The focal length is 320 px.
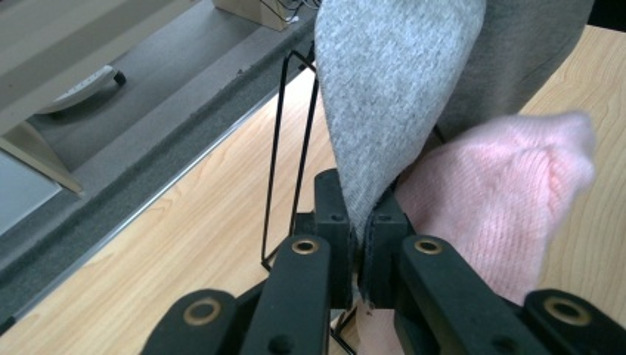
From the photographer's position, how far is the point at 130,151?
4.239 ft

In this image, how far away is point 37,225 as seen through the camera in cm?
114.3

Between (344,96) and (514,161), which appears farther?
(514,161)

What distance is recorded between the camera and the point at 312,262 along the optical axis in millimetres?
66

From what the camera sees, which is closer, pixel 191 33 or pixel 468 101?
pixel 468 101

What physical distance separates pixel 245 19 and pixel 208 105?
618mm

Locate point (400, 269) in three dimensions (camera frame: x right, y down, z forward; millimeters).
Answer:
(19, 20, 71)

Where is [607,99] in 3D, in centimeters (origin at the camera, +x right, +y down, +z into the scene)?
(30.7, -8.1, 33.3)

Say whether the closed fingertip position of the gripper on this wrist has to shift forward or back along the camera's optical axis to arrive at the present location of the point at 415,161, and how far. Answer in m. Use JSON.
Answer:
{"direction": "forward", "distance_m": 0.025}

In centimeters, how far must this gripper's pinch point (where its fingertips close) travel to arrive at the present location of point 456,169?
4.7

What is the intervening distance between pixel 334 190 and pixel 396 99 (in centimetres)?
3.2

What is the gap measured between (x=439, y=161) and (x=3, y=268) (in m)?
1.473

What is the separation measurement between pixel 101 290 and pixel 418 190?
34.2cm

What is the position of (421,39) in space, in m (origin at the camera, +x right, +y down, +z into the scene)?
(0.027, -0.035, 0.080)

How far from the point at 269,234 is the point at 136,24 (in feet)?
3.701

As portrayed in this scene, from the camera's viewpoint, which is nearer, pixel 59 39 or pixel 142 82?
pixel 59 39

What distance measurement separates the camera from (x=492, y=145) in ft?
0.376

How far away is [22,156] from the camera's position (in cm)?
102.8

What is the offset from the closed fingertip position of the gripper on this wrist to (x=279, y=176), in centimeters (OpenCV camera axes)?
(-4.8, -0.8, 24.9)

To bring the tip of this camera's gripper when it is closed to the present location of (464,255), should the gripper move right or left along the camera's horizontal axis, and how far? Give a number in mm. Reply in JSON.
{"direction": "right", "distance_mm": 40}

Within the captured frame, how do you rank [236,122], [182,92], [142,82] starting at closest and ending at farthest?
[236,122] → [182,92] → [142,82]

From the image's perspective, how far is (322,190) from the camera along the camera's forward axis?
0.316 feet

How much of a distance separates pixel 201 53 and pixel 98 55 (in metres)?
0.572

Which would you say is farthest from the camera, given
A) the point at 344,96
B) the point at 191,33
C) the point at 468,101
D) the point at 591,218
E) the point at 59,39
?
the point at 191,33

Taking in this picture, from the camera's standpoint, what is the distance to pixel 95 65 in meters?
1.072

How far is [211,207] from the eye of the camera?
0.357 m

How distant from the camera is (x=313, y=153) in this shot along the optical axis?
37.1 cm
